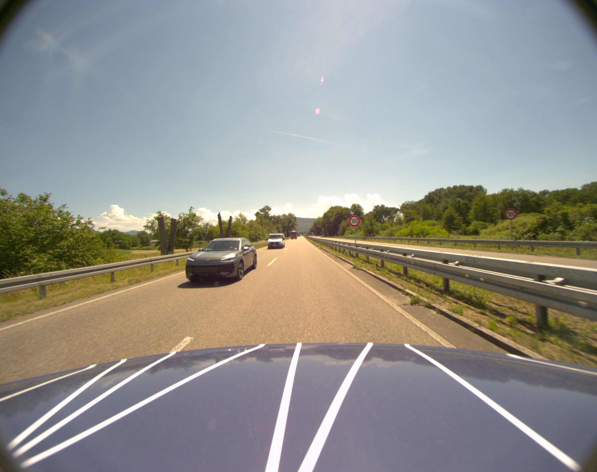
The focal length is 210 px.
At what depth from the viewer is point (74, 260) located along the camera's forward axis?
10.7 meters

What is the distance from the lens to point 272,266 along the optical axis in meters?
11.8

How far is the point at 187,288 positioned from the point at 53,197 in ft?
28.6

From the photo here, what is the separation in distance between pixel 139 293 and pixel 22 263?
664 cm

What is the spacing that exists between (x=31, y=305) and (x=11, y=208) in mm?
5368

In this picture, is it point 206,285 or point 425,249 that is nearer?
point 206,285

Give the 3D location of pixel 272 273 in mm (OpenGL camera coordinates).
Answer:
(-1211, -1560, -9255)

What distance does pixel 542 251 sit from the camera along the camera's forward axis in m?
13.5

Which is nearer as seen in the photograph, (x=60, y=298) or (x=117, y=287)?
(x=60, y=298)

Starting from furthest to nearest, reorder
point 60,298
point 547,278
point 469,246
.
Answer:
point 469,246, point 547,278, point 60,298

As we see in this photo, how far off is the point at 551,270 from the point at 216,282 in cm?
1249

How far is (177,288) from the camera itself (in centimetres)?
711

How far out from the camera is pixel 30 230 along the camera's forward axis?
27.2 ft

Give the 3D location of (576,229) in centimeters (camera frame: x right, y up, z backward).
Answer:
(1649, 53, -1248)

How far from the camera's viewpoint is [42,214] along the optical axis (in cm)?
858

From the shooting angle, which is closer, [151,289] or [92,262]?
[151,289]

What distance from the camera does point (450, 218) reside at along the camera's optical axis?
7262cm

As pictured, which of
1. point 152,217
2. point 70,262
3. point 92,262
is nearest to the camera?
point 70,262

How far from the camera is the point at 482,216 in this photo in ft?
255

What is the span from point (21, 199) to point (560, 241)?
95.5 ft

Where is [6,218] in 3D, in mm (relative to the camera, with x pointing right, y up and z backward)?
(-13043, 893, -9321)

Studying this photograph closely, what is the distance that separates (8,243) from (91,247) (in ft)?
15.9

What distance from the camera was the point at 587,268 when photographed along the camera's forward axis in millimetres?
7790
